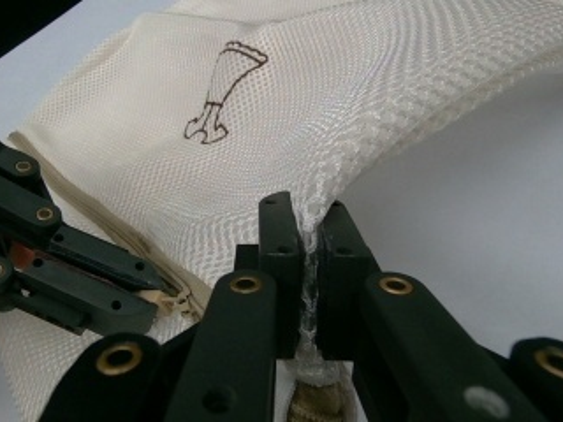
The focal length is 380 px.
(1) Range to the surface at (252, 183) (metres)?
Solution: That's 0.225 m.
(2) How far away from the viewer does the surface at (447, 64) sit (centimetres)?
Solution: The depth is 13.5 cm.
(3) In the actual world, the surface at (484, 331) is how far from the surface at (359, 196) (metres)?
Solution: They're about 0.086 m apart.
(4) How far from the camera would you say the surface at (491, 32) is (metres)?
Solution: It's 0.142 m away.
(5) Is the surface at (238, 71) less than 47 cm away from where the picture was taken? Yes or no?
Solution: Yes.
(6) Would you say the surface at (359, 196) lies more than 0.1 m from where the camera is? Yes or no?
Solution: Yes.
